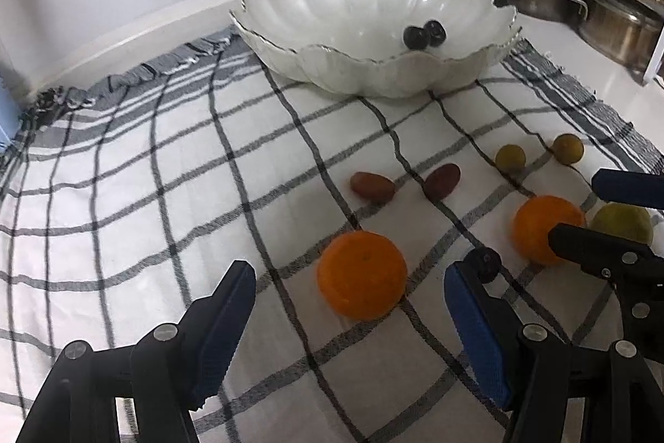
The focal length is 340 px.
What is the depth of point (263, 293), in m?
0.175
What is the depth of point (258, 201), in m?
0.218
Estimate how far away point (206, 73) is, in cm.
33.1
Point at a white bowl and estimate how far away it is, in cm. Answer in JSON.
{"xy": [353, 69], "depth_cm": 22.4}
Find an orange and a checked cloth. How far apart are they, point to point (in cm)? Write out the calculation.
Orange: pixel (361, 275), depth ≈ 15.1 cm
Checked cloth: pixel (134, 201), depth ≈ 21.9 cm
Offset across the image ≈ 17.1 cm
Depth offset = 21.9 − 15.1 = 6.8 cm
Straight-line distance = √(offset across the image² + depth offset²) = √(17.1² + 6.8²) = 18.4 cm
